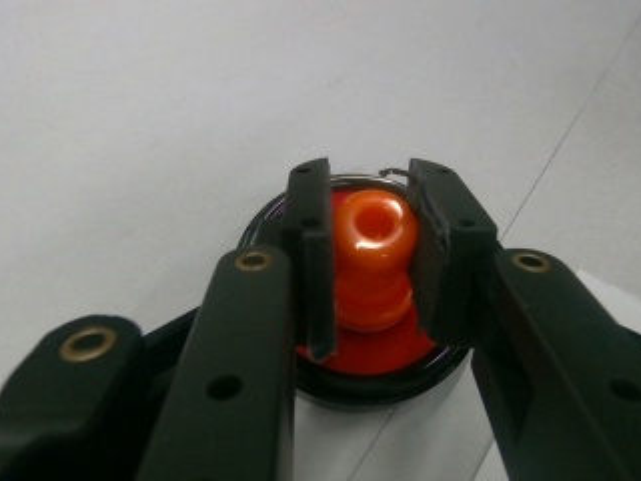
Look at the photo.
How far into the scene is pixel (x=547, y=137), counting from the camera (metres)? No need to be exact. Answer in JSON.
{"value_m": 0.16}

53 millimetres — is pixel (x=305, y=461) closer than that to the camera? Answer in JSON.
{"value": false}

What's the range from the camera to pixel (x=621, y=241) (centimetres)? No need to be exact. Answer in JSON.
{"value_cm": 14}

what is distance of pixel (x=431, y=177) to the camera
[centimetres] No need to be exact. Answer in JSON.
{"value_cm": 9}

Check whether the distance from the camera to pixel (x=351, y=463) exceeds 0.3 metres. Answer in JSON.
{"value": false}

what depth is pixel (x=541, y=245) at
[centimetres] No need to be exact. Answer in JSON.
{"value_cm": 14}

